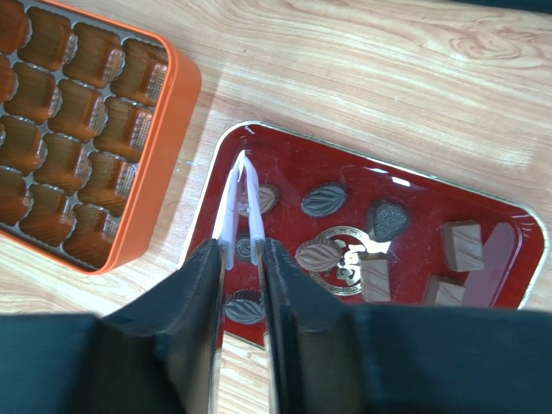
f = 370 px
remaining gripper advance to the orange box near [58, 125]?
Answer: 155 mm
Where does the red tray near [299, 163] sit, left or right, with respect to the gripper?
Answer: Right
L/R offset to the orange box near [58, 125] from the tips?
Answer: Left by 144 mm
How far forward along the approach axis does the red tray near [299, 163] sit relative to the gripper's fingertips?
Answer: 130 mm
